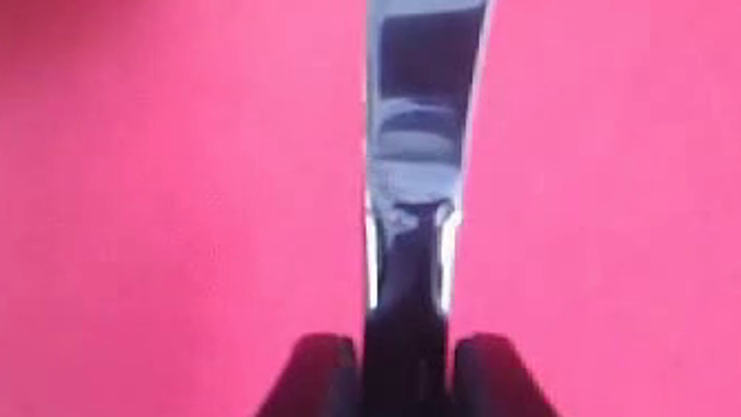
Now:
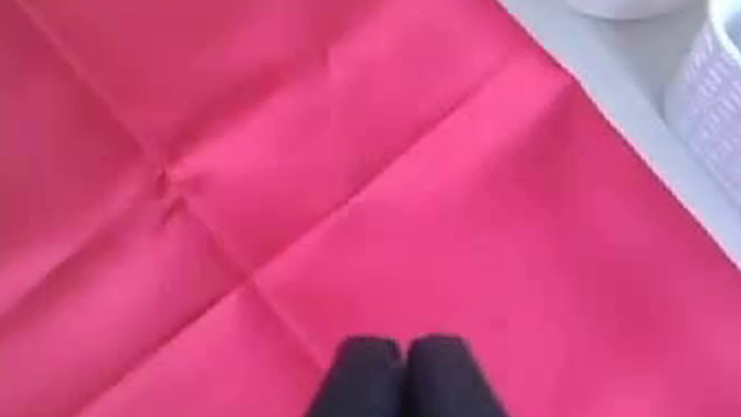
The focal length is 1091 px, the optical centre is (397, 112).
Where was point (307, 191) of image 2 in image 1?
out of view
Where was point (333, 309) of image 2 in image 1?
out of view
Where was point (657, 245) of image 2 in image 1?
out of view
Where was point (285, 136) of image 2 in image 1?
out of view
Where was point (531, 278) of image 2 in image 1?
out of view
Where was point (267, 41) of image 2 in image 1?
out of view
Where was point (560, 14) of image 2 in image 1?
out of view
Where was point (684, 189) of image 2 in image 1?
out of view
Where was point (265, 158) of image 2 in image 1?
out of view
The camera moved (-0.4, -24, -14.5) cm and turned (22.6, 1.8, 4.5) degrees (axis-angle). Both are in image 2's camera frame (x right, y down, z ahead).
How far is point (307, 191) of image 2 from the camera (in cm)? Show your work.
Match in image 1: out of view, so can't triangulate
Depth: about 39.9 cm
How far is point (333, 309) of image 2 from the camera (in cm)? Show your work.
Match in image 1: out of view, so can't triangulate
Depth: about 38.6 cm
